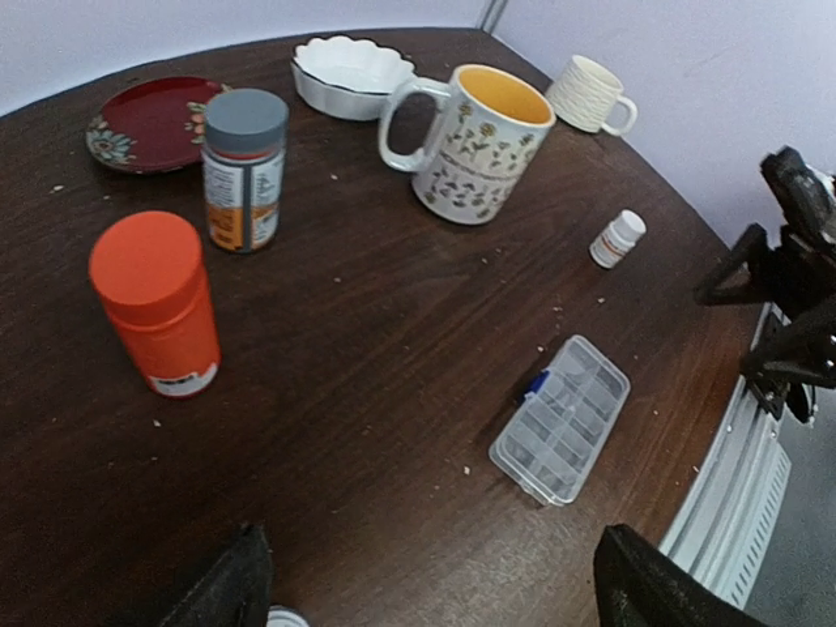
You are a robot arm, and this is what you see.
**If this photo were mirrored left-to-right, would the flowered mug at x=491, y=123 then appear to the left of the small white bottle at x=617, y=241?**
No.

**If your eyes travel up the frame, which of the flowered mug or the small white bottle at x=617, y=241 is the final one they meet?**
The flowered mug.

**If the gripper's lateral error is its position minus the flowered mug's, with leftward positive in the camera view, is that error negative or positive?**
Positive.

